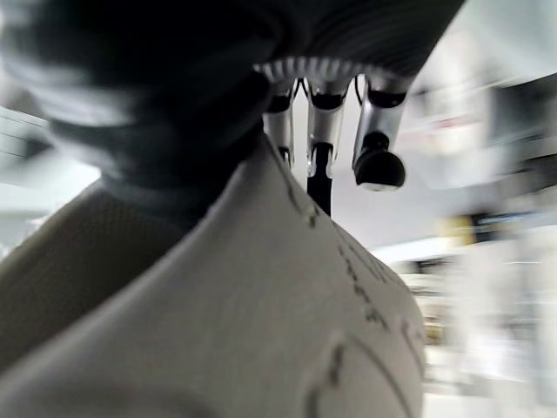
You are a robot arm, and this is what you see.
For the surface at (314,20) versus the surface at (409,306), the deeper object is the surface at (409,306).
The surface at (334,296) is at a depth of 7.0 centimetres.
The distance from the camera to the surface at (65,43) comes out to 4.1 centimetres.
The actual distance between the surface at (163,387) and the surface at (65,43) is close to 5.3 centimetres.
